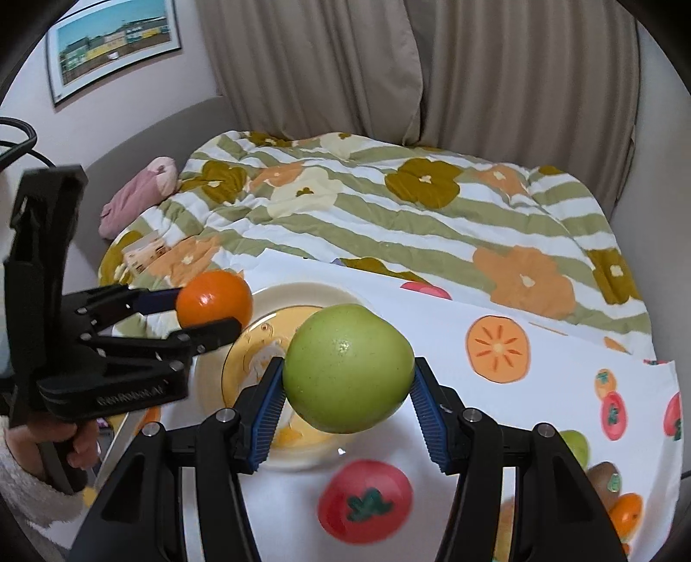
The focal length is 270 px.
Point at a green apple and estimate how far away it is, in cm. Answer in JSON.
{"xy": [348, 391], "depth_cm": 8.8}
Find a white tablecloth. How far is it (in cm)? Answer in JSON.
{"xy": [540, 368], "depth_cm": 22.6}
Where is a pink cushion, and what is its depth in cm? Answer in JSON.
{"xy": [138, 195], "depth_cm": 70.0}
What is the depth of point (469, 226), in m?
0.643
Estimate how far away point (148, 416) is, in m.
0.217
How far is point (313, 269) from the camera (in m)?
0.362
